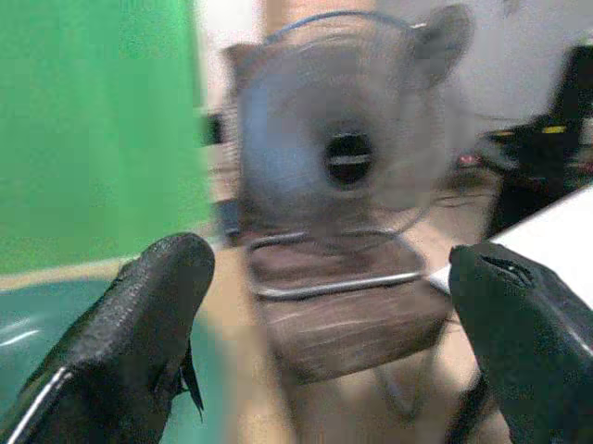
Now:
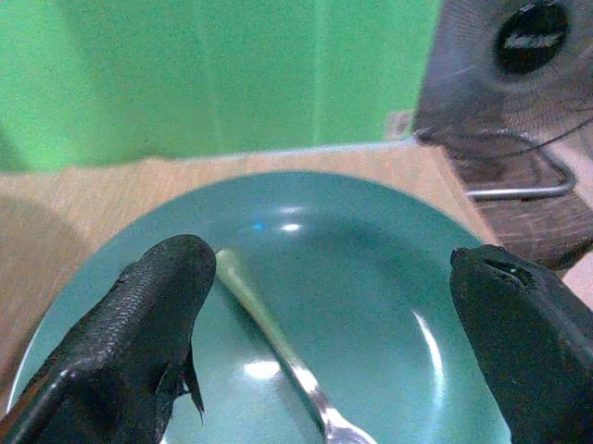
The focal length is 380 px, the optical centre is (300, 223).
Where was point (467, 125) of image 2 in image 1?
[331, 227]
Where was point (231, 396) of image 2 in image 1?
out of view
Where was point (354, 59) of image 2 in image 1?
[148, 182]
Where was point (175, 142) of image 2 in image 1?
out of view
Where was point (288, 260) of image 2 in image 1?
hidden
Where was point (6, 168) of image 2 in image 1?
out of view
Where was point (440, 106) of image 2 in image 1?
[300, 213]
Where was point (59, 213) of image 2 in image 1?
out of view
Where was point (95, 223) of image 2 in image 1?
out of view
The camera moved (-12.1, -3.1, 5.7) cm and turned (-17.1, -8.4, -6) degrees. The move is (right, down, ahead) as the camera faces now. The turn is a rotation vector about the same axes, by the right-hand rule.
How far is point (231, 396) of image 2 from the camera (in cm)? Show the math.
Same point in image 1: out of view, so can't triangulate
Depth by eye ≈ 18.3 cm
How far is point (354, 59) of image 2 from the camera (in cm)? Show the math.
Same point in image 1: (148, 182)
Lens distortion: small
Corrected for the turn = (148, 182) rotated by (17.1, 8.4, 6) degrees = (211, 51)
Parallax in x = 211 - 354 = -143 px
Pixels from centre = 211 - 300 = -89 px
Depth = (focal length * move right - pixels from centre * move ahead) / parallax = (380 * (-12.1) - (-89) * 5.7) / (-143) = (-4598 - (-507.3)) / (-143) = -4090.7 / (-143) = 28.6 cm
